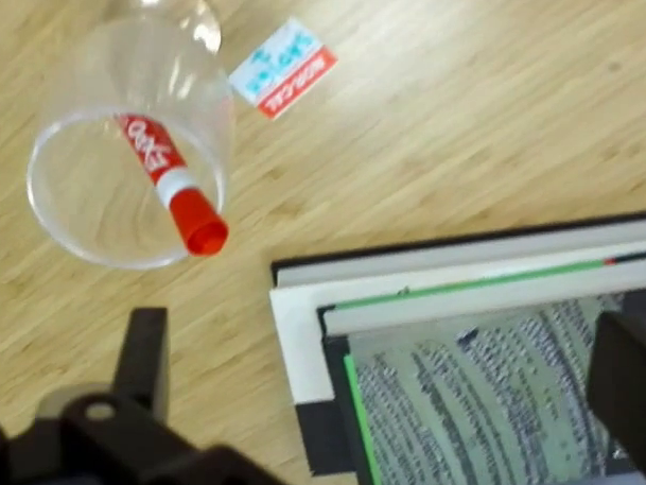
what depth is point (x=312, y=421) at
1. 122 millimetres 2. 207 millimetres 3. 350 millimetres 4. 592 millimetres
4

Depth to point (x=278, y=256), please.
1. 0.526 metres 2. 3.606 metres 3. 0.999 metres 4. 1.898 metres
1

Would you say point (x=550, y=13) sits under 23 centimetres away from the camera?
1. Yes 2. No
2

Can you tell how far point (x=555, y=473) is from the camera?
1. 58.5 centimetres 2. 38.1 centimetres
1

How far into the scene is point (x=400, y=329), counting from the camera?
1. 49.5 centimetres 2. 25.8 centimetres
1

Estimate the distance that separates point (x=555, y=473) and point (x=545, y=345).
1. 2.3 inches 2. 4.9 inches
2

